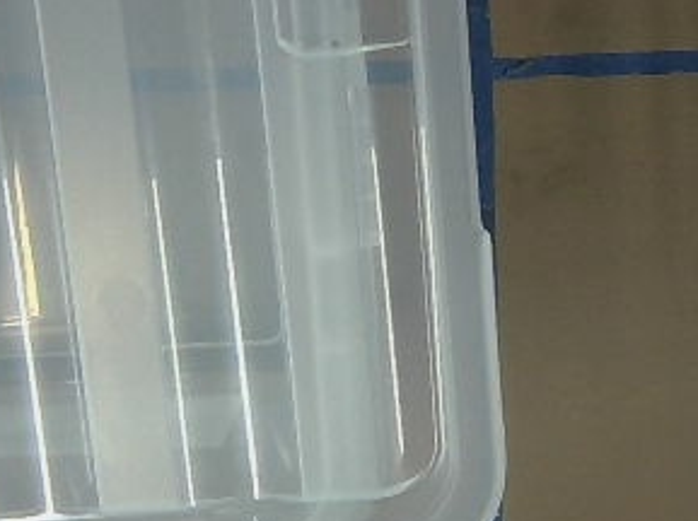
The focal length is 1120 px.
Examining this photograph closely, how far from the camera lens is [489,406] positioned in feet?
1.042

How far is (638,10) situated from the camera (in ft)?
1.574

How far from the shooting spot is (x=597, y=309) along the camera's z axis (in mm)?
501

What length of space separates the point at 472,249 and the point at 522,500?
236 millimetres

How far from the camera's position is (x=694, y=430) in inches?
19.89

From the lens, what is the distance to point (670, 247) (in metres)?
0.494

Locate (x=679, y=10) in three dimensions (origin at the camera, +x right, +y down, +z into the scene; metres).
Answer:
(0.144, -0.109, 0.478)

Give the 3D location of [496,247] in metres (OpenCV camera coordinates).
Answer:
(0.066, -0.006, 0.502)

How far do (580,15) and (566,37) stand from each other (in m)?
0.011

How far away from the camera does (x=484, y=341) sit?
1.039 ft

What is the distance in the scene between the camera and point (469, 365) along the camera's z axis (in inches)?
12.54

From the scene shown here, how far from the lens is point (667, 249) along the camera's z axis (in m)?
0.494

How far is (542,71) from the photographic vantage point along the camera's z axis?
0.488m

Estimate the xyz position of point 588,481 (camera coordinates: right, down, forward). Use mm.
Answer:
(111, 103, 514)
